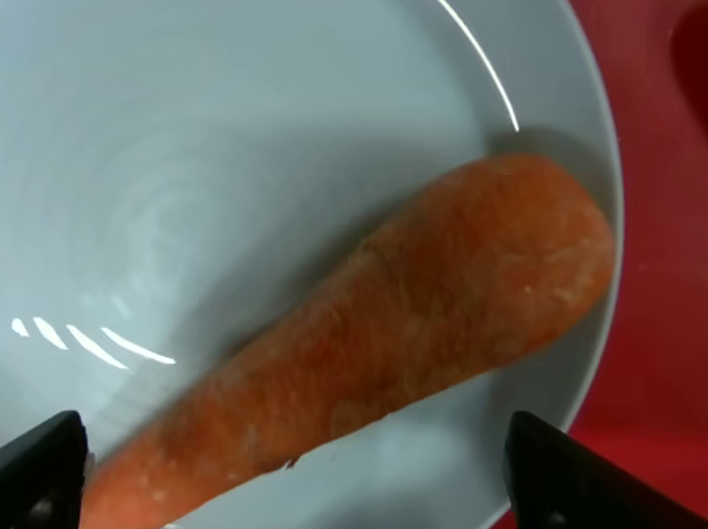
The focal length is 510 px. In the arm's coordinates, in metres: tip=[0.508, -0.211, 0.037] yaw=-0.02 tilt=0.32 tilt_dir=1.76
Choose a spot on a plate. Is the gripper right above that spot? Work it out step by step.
Plate: pixel (108, 149)
Spot straight below the gripper: (294, 436)
Offset right in the image ≈ -0.047 m
Offset up in the image ≈ 0.055 m
Image right, in the arm's axes = (cos(yaw), sin(yaw)) = (cos(-0.02), sin(-0.02)) = (1.000, -0.020)
Image up, in the arm's axes = (-sin(yaw), cos(yaw)) = (0.020, 1.000)
Move = offset right × image right + offset up × image up = -0.047 × (1.000, -0.020) + 0.055 × (0.020, 1.000) = (-0.046, 0.056) m
Target = tip + move = (0.508, -0.211) + (-0.046, 0.056) = (0.462, -0.155) m
Length of the move = √((-0.046)² + 0.056²) = 0.072 m
Lined up (within 0.02 m)? 0.072 ≥ 0.02, so no
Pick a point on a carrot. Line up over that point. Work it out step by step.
Carrot: pixel (477, 273)
Spot straight below the gripper: (294, 436)
Offset right in the image ≈ 0.029 m
Offset up in the image ≈ 0.034 m
Image right, in the arm's axes = (cos(yaw), sin(yaw)) = (cos(-0.02), sin(-0.02)) = (1.000, -0.020)
Image up, in the arm's axes = (-sin(yaw), cos(yaw)) = (0.020, 1.000)
Move = offset right × image right + offset up × image up = 0.029 × (1.000, -0.020) + 0.034 × (0.020, 1.000) = (0.030, 0.033) m
Target = tip + move = (0.508, -0.211) + (0.030, 0.033) = (0.538, -0.178) m
Length of the move = √(0.030² + 0.033²) = 0.045 m
Already lined up (within 0.02 m)? 0.045 ≥ 0.02, so no
